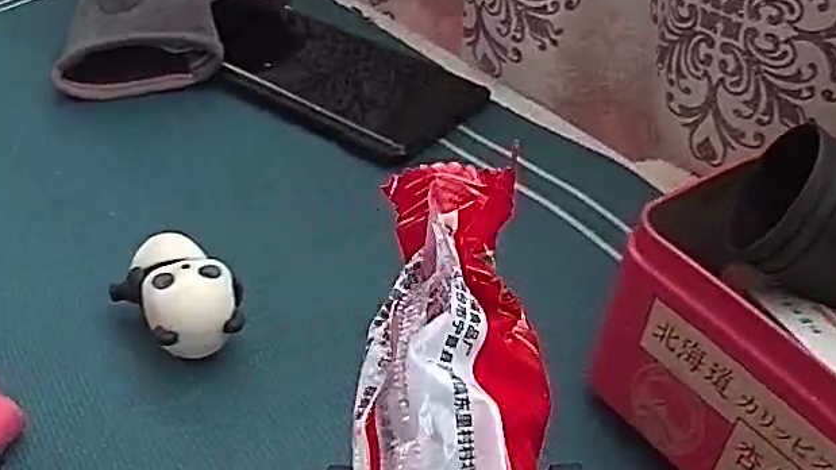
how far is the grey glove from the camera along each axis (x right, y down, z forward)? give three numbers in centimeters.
(-15.2, -11.8, 37.5)

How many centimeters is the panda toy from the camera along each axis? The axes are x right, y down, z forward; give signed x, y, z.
(-8.5, 0.6, 25.8)

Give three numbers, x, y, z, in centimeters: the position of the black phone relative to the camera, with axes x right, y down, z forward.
(-4.0, -8.5, 38.5)

